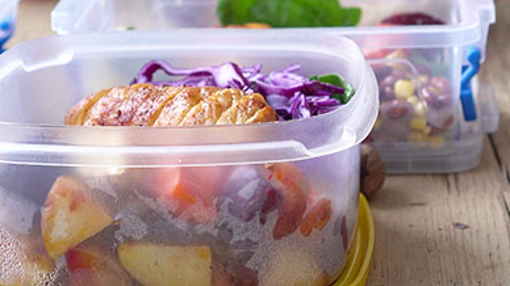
The green vegetable piece located at <283, 7> has a depth from the camera of 81.0 centimetres.
In real life, the shredded red cabbage located at <256, 81> is about 7.8 centimetres long.
